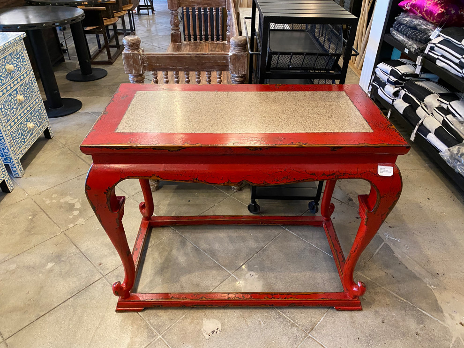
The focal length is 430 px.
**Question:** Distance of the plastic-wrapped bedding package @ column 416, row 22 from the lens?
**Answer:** 2.9 meters

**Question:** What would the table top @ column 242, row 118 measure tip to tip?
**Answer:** 1.1 meters

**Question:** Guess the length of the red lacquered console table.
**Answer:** 1.1 meters

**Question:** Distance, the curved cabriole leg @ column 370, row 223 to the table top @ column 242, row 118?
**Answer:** 0.6 meters

